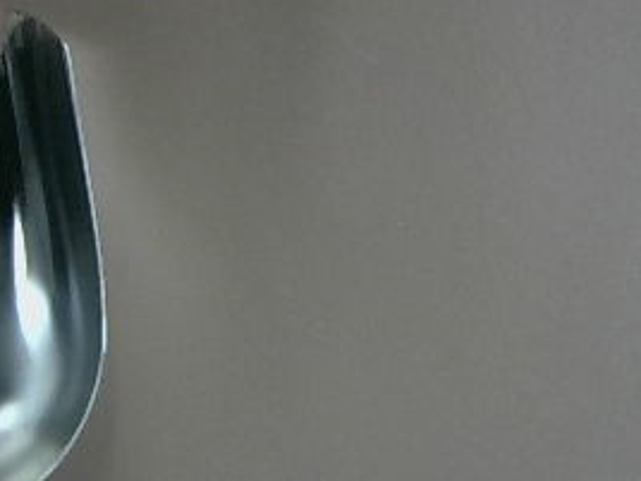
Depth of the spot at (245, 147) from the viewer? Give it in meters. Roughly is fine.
Roughly 0.35 m.
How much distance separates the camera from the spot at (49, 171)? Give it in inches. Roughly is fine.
Its depth is about 13 in.
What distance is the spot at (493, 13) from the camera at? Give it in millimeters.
The depth is 348 mm.
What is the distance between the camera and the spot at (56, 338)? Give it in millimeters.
Roughly 322 mm from the viewpoint.
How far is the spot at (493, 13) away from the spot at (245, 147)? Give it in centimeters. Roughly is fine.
Roughly 9 cm in a straight line.
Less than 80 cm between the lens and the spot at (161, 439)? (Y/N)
Y.
